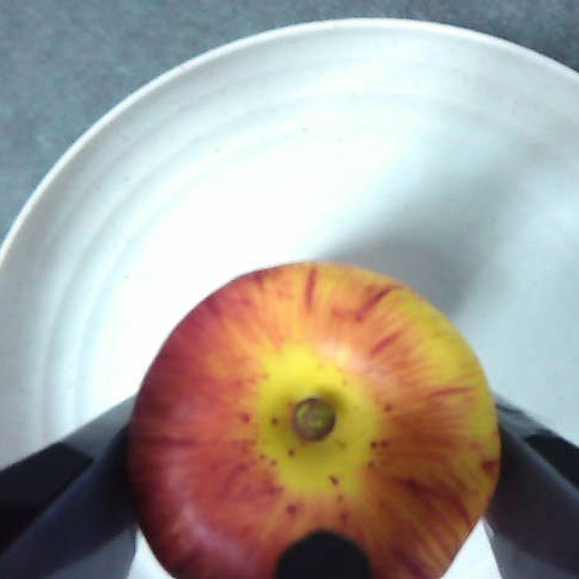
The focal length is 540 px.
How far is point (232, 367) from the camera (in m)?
0.089
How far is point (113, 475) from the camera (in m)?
0.097
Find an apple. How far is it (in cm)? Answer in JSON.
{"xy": [314, 401], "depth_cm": 8.8}
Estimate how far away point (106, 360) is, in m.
0.158
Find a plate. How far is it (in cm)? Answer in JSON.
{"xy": [434, 156], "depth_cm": 15.1}
